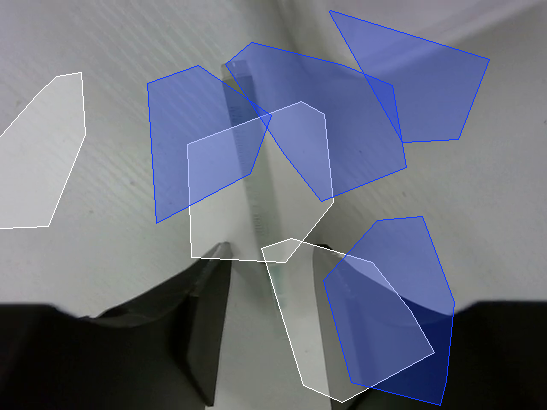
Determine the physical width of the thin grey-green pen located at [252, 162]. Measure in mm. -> 12
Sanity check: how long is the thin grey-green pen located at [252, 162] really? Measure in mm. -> 109
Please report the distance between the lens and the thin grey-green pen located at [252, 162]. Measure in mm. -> 137
